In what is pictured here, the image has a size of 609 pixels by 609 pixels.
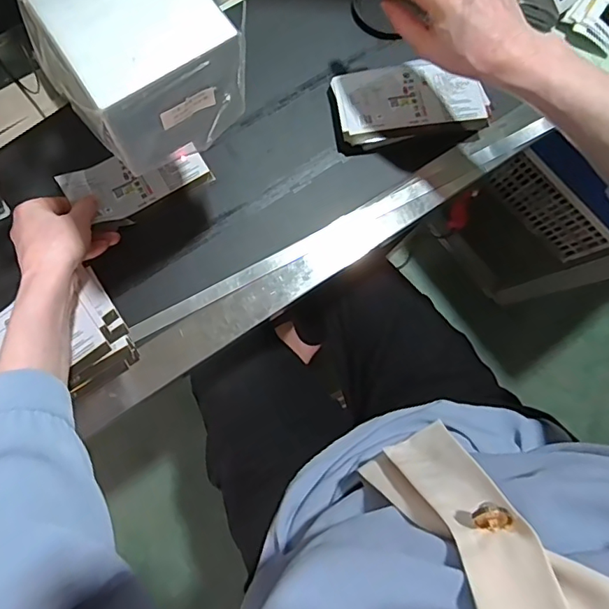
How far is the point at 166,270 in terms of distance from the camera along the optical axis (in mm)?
497

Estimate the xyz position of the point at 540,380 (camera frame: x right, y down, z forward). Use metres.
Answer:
(0.527, 0.156, 1.222)

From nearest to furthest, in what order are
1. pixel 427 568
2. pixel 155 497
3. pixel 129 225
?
pixel 427 568, pixel 129 225, pixel 155 497

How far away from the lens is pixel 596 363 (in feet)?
3.995

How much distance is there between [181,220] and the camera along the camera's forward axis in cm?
50.5

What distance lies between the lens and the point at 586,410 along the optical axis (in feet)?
4.030

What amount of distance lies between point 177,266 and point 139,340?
0.277ft

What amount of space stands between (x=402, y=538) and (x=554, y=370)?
1.020 m

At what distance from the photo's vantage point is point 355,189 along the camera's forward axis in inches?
21.37

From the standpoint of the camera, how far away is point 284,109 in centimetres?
53.3

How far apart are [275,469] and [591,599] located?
0.426 meters

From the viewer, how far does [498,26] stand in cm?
37.9

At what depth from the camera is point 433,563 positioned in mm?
309

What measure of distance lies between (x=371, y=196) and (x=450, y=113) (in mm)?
122

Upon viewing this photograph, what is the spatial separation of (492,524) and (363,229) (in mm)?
303

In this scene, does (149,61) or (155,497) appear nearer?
(149,61)

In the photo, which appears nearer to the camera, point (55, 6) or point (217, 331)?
point (55, 6)

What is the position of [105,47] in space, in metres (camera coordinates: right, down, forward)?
(-0.118, -0.152, 0.256)

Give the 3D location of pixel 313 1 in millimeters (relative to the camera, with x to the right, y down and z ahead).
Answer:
(12, -375, 552)

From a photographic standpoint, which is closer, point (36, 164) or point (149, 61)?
point (149, 61)

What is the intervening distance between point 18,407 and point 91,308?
156mm

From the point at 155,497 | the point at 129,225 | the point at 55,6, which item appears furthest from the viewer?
the point at 155,497

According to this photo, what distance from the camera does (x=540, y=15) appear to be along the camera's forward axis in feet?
2.151
